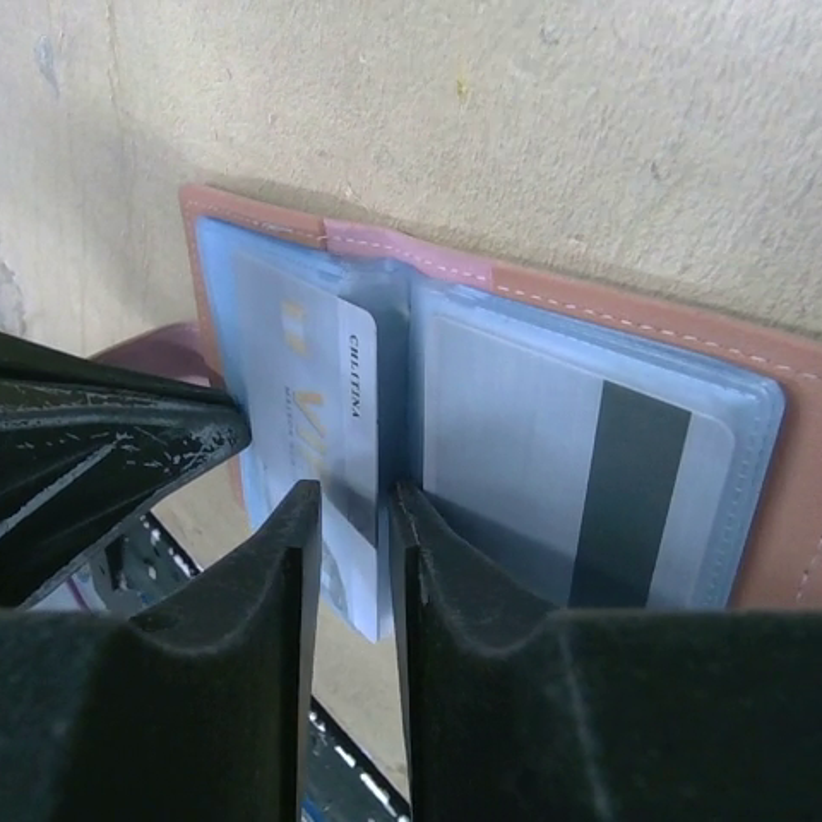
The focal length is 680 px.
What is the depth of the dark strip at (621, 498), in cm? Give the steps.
Physical span ~ 1.2 cm
Opposite edges: (587, 493), (668, 506)
Apparent span = sqrt((668 - 587)**2 + (506 - 493)**2) = 82 px
Distance = focal length * physical span / apparent span = 680 * 1.2 / 82 = 10.0 cm
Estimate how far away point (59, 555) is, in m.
0.168
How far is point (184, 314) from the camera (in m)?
0.209
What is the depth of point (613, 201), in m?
0.095
